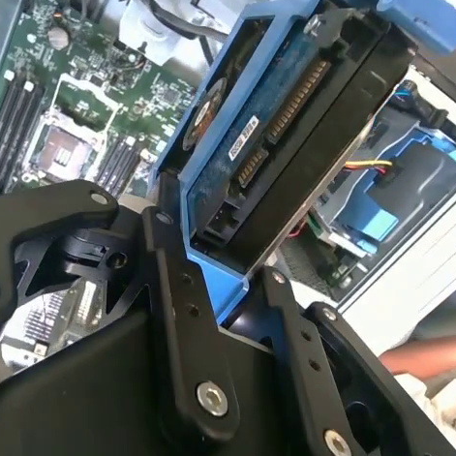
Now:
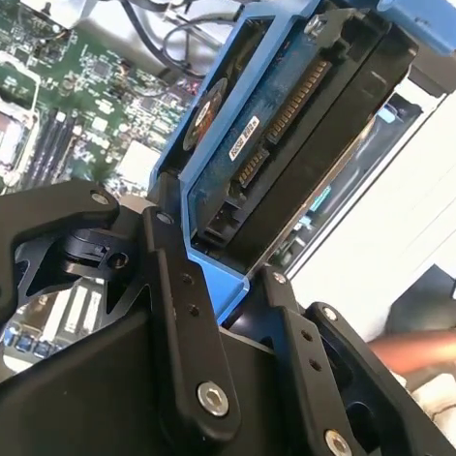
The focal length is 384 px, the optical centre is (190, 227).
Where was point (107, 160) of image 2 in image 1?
hidden
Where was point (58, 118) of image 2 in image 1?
[127, 142]
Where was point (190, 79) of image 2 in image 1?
hidden
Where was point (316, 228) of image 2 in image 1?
[378, 257]
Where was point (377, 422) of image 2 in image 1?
on the gripper
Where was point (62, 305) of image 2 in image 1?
hidden
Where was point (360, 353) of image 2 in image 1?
on the gripper
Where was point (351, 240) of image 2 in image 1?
hidden
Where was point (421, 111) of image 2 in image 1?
out of view
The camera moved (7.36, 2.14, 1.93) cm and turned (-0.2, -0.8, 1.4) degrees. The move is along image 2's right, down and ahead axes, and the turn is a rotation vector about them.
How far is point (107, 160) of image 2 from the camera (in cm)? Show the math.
In image 1: hidden, so can't triangulate
Estimated depth ≈ 44.0 cm
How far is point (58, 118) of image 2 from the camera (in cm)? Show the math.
In image 1: (127, 142)
Lens distortion: small
Corrected for the turn = (127, 142) rotated by (0.2, 0.8, -1.4) degrees = (130, 142)
Disparity in x = 130 - 58 = 72 px
Pixels from centre = 130 - 190 = -60 px
Depth = (focal length · move right - pixels from centre · move ahead) / disparity = (384 · 7.36 - (-60) · 1.93) / 72 = (2826.24 - (-115.8)) / 72 = 2942.04 / 72 = 40.9 cm
